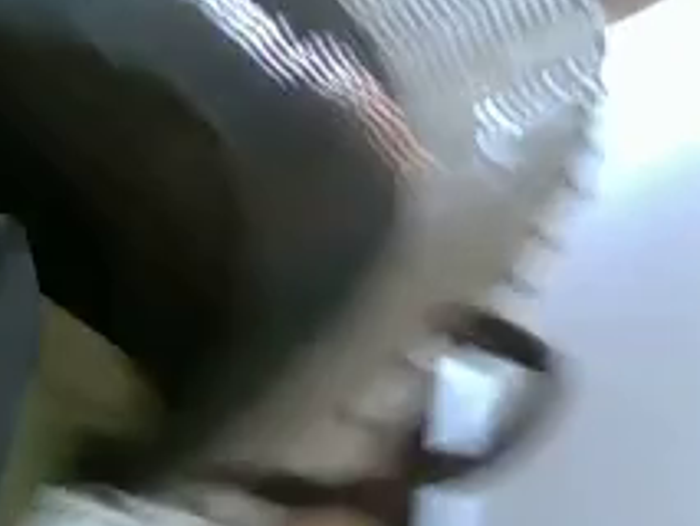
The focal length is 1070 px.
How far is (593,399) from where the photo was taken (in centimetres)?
81.3

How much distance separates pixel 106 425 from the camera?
1.187 ft

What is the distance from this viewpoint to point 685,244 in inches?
31.23

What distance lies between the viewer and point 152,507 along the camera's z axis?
36.1 cm
